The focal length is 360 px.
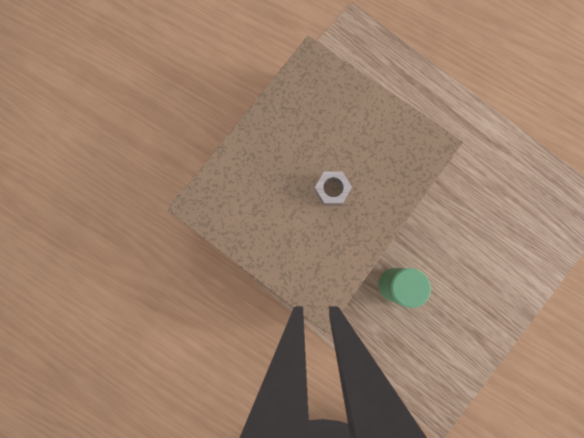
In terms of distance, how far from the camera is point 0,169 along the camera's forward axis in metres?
0.386

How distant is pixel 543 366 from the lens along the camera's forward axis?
352 mm

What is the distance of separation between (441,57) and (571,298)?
286 millimetres

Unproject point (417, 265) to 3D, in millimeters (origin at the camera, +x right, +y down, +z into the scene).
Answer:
(128, 47, 366)

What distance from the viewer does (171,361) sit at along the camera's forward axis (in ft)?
1.173

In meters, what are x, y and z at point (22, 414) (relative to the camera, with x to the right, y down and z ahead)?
(-0.265, 0.193, 0.353)

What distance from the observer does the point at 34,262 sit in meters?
0.372

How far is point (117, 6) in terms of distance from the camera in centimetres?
40.9

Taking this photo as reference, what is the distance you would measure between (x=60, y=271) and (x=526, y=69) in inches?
21.37

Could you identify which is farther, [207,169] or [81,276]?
[81,276]

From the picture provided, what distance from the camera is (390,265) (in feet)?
1.202

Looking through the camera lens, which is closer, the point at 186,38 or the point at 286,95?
the point at 286,95

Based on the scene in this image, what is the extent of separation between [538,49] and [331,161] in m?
0.291

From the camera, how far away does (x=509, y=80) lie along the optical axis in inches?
15.42

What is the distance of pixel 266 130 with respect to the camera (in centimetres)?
30.8

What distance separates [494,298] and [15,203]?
19.92 inches

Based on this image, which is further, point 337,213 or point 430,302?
point 430,302
